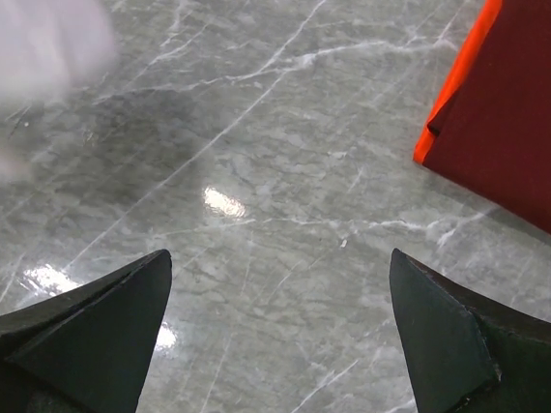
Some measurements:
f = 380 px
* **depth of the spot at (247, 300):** 0.333 metres
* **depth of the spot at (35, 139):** 0.378 metres
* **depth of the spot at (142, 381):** 0.124 metres
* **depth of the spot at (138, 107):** 0.378 metres
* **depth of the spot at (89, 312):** 0.092 metres
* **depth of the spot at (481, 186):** 0.304 metres
